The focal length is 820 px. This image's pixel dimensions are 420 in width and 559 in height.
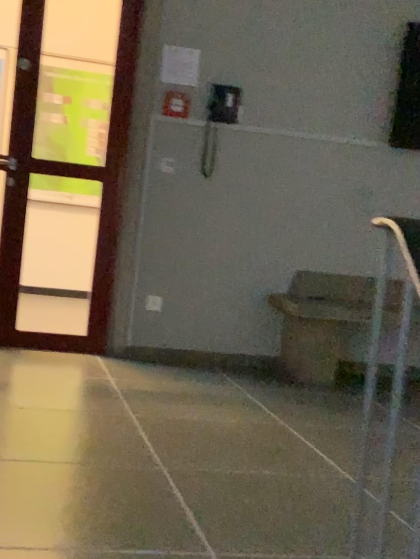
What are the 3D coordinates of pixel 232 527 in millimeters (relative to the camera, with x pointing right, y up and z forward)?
(64, -701, 2319)

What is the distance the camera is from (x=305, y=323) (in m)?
4.63

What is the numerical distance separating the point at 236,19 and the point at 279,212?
3.76 feet

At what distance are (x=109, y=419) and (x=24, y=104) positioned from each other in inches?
81.7

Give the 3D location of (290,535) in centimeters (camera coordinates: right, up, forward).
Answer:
(22, -71, 230)

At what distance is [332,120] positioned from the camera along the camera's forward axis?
495 cm

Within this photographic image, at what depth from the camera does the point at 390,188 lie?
16.5ft

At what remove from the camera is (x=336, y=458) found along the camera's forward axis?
3.18 m

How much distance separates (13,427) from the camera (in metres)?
3.02

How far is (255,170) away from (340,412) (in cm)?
159

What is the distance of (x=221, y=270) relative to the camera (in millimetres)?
4883

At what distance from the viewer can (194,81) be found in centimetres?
473

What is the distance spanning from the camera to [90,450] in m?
2.87

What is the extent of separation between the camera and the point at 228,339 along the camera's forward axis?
4.92m

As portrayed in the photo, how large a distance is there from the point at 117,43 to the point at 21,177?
95 centimetres

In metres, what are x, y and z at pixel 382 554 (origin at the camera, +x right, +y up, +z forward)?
(0.32, -0.51, 1.53)
